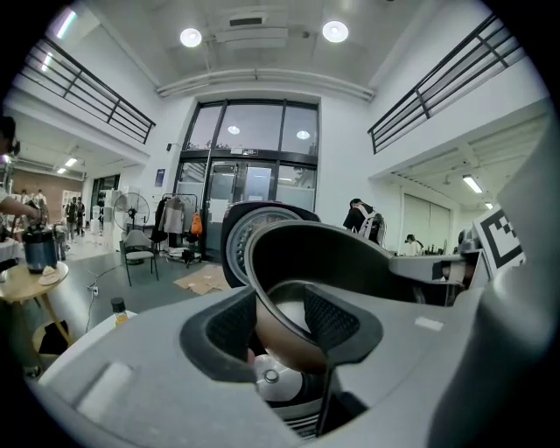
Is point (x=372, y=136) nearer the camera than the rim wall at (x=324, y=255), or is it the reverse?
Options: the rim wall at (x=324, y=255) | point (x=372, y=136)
the rim wall at (x=324, y=255)
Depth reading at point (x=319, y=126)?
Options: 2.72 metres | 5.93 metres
2.72 metres
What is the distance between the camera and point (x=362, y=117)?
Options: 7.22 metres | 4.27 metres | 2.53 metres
2.53 metres
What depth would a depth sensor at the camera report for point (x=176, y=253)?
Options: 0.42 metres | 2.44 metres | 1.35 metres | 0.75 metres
2.44 metres
